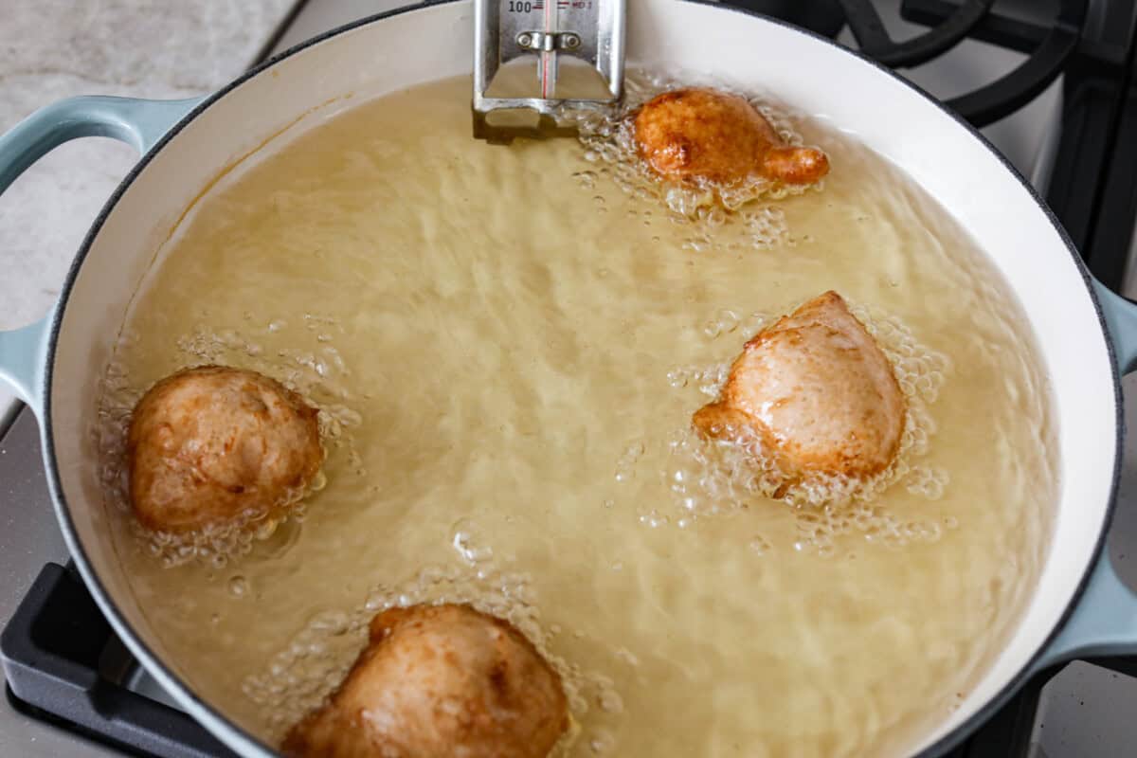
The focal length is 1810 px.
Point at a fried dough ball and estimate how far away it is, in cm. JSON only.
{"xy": [813, 395], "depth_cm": 52.9}
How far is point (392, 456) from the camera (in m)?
0.55
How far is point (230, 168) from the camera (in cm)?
60.7
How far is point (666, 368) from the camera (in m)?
0.57
